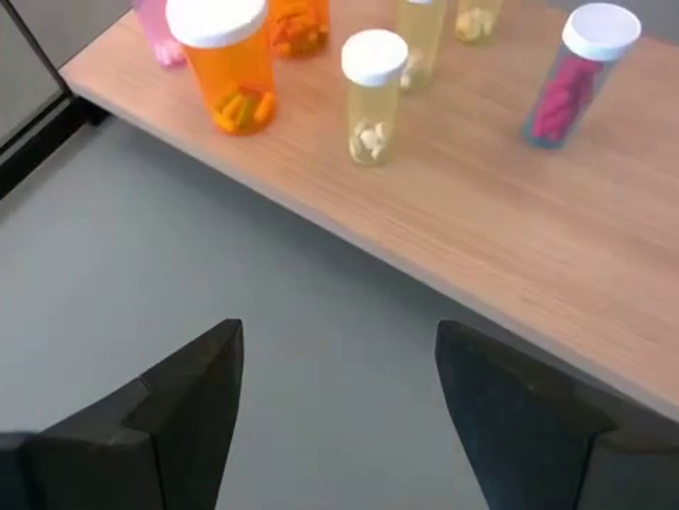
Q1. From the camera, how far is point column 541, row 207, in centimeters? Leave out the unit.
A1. 22.1

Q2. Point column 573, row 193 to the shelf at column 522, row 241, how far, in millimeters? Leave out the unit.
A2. 38

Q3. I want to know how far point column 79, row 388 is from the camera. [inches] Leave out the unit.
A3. 9.0

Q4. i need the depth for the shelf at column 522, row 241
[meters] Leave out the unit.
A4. 0.213

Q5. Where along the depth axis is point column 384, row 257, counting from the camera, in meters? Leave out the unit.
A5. 0.218

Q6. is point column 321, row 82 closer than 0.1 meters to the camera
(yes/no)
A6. No.

